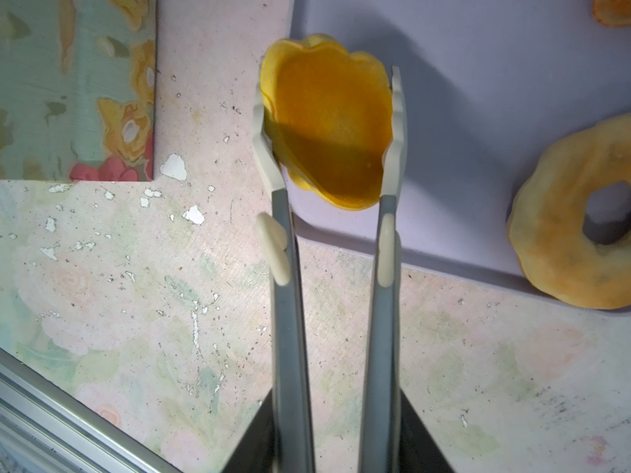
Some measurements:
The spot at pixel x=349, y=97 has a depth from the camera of 12.4 cm.
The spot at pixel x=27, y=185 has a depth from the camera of 23.4 cm.
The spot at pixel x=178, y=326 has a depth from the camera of 23.7 cm.
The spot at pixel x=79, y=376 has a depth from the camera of 26.7 cm.
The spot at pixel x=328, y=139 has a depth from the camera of 12.2 cm.
